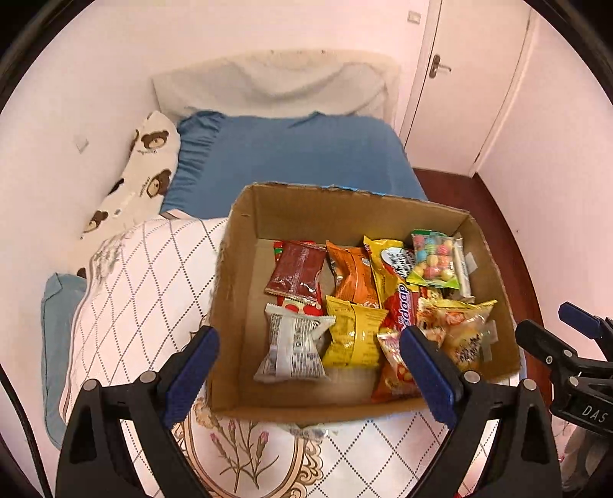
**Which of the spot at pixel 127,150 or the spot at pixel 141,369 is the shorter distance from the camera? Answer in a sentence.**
In the comparison between the spot at pixel 127,150 and the spot at pixel 141,369, the closer to the camera is the spot at pixel 141,369.

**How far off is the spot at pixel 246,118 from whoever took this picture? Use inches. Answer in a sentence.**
As far as I can tell, the spot at pixel 246,118 is 47.2 inches from the camera.

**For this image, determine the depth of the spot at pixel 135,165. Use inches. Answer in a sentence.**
The camera depth at the spot at pixel 135,165 is 34.0 inches.

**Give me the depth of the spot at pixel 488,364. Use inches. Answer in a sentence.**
The z-distance from the camera to the spot at pixel 488,364 is 8.8 inches.

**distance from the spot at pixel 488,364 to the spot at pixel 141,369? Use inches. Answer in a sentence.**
The Euclidean distance from the spot at pixel 488,364 to the spot at pixel 141,369 measures 18.9 inches.

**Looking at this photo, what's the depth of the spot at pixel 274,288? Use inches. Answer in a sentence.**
From the viewpoint of this photo, the spot at pixel 274,288 is 11.4 inches away.

